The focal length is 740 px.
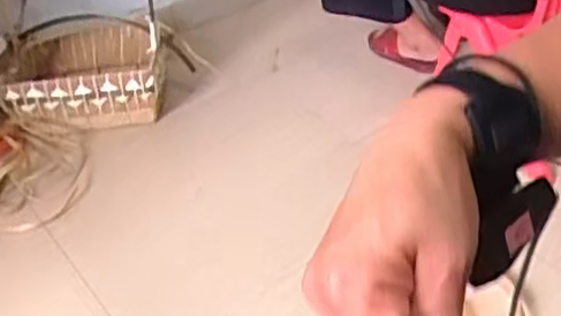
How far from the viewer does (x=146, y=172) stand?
1.519 m

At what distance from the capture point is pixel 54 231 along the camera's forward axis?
138.9 cm

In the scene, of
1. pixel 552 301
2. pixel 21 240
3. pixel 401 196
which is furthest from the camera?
pixel 21 240

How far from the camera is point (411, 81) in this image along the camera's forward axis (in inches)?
63.82

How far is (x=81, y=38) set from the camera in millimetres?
1645

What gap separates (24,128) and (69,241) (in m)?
0.309

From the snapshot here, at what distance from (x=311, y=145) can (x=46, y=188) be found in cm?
51.2

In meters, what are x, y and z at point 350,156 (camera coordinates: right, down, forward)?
(0.137, -0.003, 1.435)

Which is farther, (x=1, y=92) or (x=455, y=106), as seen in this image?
(x=1, y=92)

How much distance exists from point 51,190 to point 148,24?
1.325 ft

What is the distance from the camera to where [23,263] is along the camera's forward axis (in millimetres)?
1303

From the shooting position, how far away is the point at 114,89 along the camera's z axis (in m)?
1.515

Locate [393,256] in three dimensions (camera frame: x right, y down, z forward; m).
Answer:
(0.044, 0.039, 0.290)

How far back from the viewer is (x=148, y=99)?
1518 mm

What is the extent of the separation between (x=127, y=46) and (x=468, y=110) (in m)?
1.414

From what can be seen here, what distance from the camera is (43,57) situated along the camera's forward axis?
166.2 centimetres

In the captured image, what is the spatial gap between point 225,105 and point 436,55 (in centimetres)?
47.0

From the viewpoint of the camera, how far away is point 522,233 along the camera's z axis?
349 millimetres

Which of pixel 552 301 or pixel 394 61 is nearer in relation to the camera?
pixel 552 301

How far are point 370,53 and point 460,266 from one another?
136.5 cm

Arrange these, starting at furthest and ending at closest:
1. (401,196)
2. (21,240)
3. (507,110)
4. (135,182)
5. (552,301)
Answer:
(135,182), (21,240), (552,301), (507,110), (401,196)

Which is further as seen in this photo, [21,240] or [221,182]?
[221,182]

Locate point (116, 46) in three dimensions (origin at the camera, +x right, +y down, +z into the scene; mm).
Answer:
(-357, -246, 1663)
